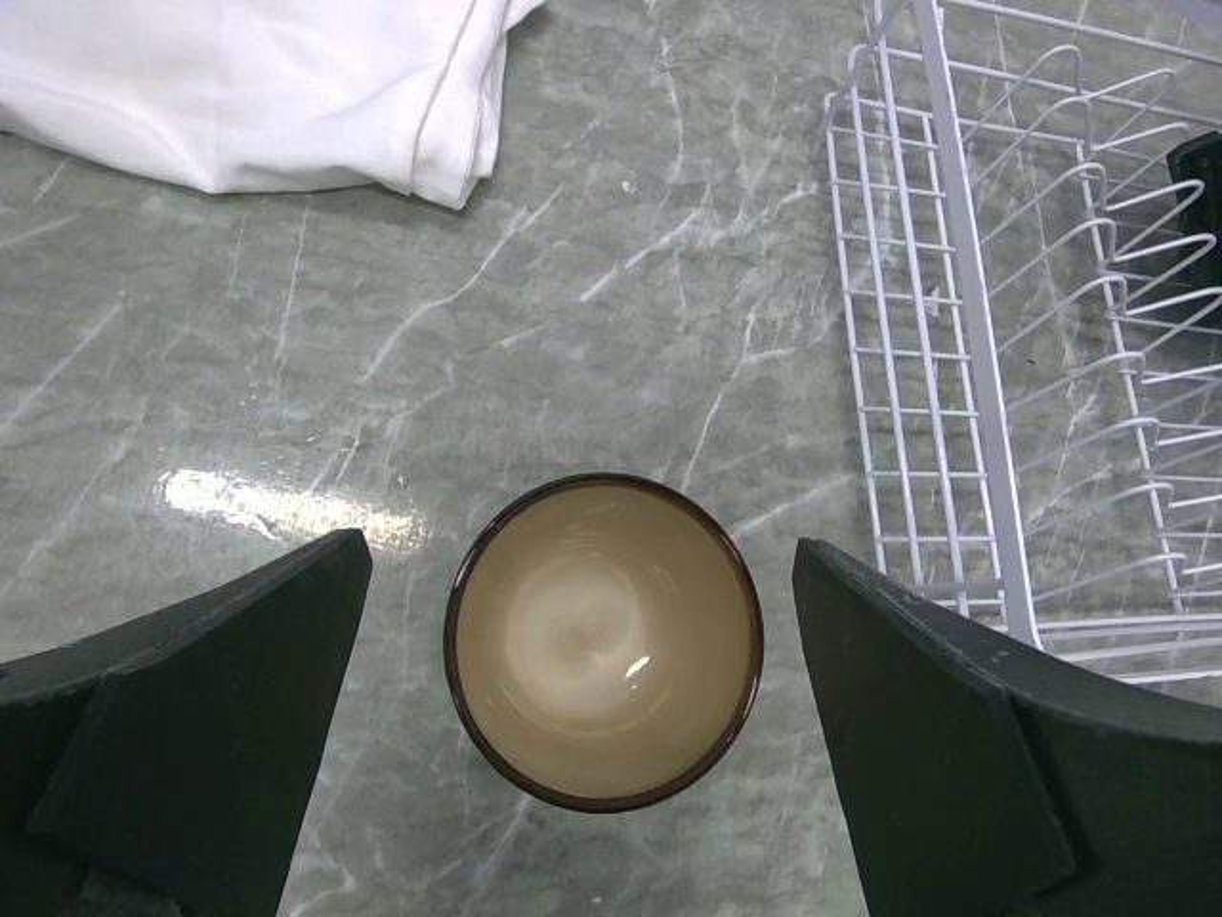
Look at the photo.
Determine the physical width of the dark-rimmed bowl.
11.1 cm

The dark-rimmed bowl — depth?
30.9 cm

